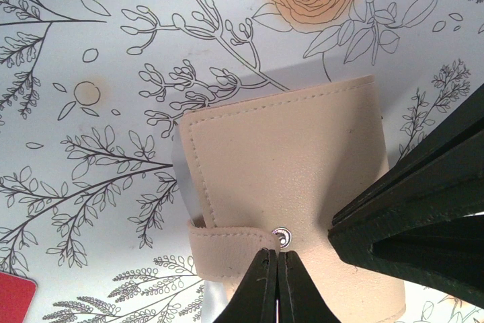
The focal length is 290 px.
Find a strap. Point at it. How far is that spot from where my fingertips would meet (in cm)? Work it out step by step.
Where the fingertips would meet: pixel (278, 266), depth ~ 9.5 cm
Strap: pixel (224, 247), depth ~ 10.5 cm
Forward = object depth - fingertip depth = 10.5 - 9.5 = 1.0 cm
Right of the fingertips ~ -1.9 cm
Down from the fingertips ~ -0.3 cm
Distance = sqrt(forward**2 + right**2 + down**2) = sqrt(1.0**2 + (-1.9)**2 + (-0.3)**2) = 2.2 cm
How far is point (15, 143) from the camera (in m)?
0.11
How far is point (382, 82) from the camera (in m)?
0.12
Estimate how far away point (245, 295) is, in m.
0.06
